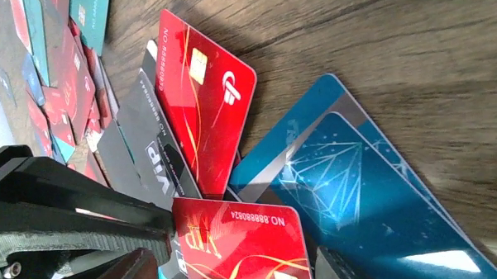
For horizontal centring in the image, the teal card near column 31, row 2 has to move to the right.
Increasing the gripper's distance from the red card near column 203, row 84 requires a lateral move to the right.
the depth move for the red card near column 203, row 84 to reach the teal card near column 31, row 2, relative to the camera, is farther
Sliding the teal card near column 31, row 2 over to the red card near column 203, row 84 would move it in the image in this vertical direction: down.
